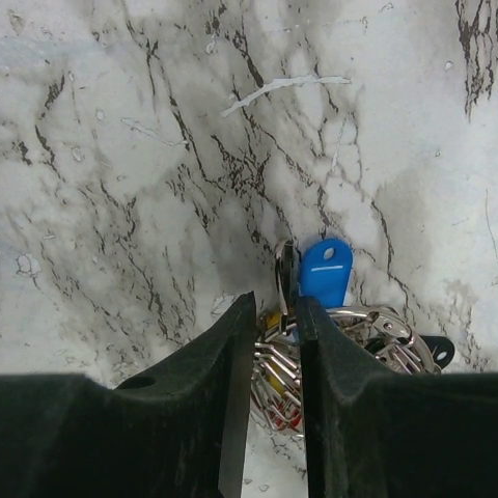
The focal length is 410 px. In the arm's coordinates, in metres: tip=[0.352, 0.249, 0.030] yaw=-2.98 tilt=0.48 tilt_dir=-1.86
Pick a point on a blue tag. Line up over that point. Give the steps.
Blue tag: pixel (324, 270)
Spot straight below the gripper: (269, 284)
Offset right in the image ~ 0.020 m
Offset up in the image ~ 0.006 m
Image right, in the arm's axes = (cos(yaw), sin(yaw)) = (cos(-2.98), sin(-2.98)) = (-0.987, -0.161)
Image up, in the arm's axes = (-sin(yaw), cos(yaw)) = (0.161, -0.987)
Move = offset right * image right + offset up * image up = 0.020 * (-0.987, -0.161) + 0.006 * (0.161, -0.987) = (-0.019, -0.009) m
New position = tip + move = (0.352, 0.249) + (-0.019, -0.009) = (0.333, 0.240) m
Distance to move = sqrt((-0.019)**2 + (-0.009)**2) = 0.021 m
Lined up before the move (within 0.02 m)? 0.021 >= 0.02, so no
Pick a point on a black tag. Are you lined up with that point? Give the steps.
Black tag: pixel (438, 352)
Spot straight below the gripper: (269, 284)
Offset right in the image ~ 0.080 m
Offset up in the image ~ -0.046 m
Image right, in the arm's axes = (cos(yaw), sin(yaw)) = (cos(-2.98), sin(-2.98)) = (-0.987, -0.161)
Image up, in the arm's axes = (-sin(yaw), cos(yaw)) = (0.161, -0.987)
Move = offset right * image right + offset up * image up = 0.080 * (-0.987, -0.161) + (-0.046) * (0.161, -0.987) = (-0.086, 0.033) m
New position = tip + move = (0.352, 0.249) + (-0.086, 0.033) = (0.266, 0.282) m
Distance to move = sqrt((-0.086)**2 + 0.033**2) = 0.092 m
Lined up (within 0.02 m)? 0.092 >= 0.02, so no
